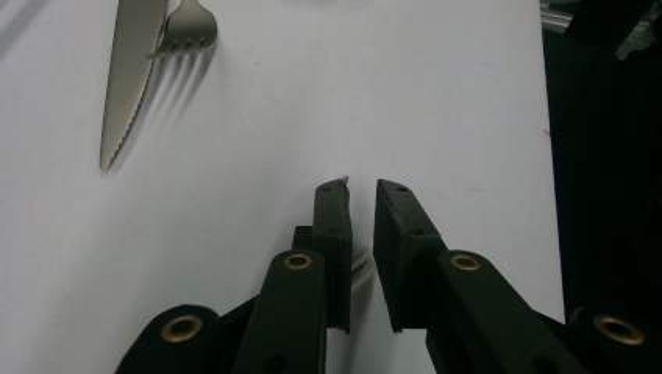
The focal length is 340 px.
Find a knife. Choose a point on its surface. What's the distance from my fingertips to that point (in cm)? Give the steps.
Where the fingertips would meet: at (359, 209), depth ≈ 11.4 cm
Knife: at (127, 89), depth ≈ 13.9 cm
Forward = object depth − fingertip depth = 13.9 − 11.4 = 2.5 cm
Right of the fingertips ≈ -9.4 cm
Down from the fingertips ≈ -4.8 cm
Straight-line distance = √(forward² + right² + down²) = √(2.5² + (-9.4)² + (-4.8)²) = 10.8 cm
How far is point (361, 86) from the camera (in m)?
0.151
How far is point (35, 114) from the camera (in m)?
0.136
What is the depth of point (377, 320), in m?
0.112
